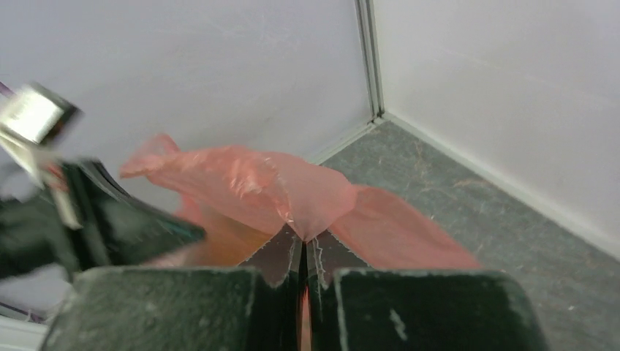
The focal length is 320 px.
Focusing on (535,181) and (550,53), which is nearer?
(550,53)

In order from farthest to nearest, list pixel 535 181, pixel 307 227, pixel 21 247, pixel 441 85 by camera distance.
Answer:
pixel 441 85, pixel 535 181, pixel 21 247, pixel 307 227

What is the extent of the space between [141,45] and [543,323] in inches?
31.52

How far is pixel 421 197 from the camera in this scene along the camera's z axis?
68.7cm

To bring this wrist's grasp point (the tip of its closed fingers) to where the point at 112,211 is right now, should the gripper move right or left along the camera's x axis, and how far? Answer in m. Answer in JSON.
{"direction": "left", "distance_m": 0.163}

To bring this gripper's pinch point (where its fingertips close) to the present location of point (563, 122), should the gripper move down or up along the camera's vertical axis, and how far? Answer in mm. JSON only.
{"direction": "up", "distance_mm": 103}

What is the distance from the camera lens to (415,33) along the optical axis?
665 millimetres

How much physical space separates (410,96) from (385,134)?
11.5cm

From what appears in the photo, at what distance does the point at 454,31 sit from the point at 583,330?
52.9cm

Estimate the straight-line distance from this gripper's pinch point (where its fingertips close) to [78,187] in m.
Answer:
0.204

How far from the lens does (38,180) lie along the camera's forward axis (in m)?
0.228

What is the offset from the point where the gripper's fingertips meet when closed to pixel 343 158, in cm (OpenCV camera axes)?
(9.2, -6.4, 67.7)

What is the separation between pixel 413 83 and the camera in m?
0.754

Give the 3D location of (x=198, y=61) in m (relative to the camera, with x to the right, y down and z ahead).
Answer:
(-0.215, -0.226, 0.615)

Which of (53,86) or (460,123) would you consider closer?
(53,86)

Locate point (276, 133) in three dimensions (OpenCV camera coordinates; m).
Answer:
(-0.081, -0.110, 0.810)

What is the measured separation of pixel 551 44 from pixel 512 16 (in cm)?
7.3

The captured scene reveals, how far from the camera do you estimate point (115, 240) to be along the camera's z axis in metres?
0.265

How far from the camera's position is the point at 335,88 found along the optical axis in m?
0.829

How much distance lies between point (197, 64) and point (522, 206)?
2.275 ft

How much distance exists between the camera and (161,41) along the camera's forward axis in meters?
0.563

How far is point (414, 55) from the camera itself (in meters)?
0.702

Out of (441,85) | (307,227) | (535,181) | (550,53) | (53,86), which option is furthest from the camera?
(441,85)

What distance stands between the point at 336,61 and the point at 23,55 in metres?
0.599

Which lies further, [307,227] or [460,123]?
[460,123]

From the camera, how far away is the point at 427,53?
2.194 ft

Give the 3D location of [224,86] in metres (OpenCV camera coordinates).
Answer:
(-0.179, -0.191, 0.670)
